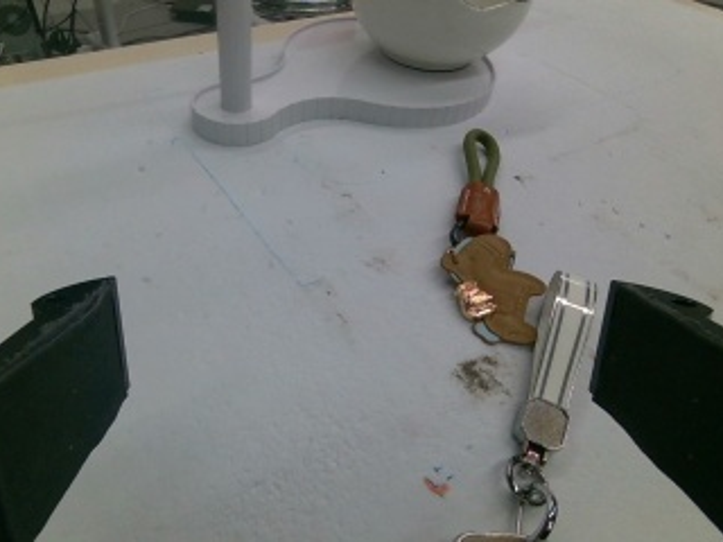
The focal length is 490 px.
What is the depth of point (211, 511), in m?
0.161
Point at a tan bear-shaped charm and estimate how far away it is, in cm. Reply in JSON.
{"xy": [477, 263], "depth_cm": 23.6}
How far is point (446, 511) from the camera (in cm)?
16.7
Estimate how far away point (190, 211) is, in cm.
26.4
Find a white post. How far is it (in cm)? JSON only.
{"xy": [238, 53], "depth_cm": 29.1}
